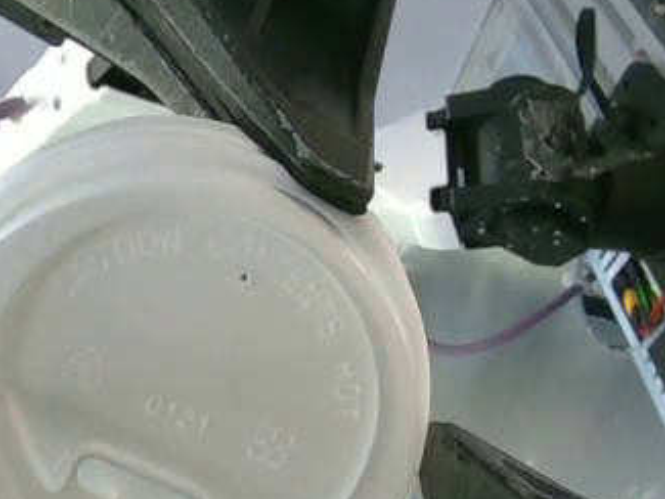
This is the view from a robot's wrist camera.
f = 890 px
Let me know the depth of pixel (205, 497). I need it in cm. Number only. 13.5
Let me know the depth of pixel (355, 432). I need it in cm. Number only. 13.6
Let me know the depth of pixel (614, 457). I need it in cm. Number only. 56.7
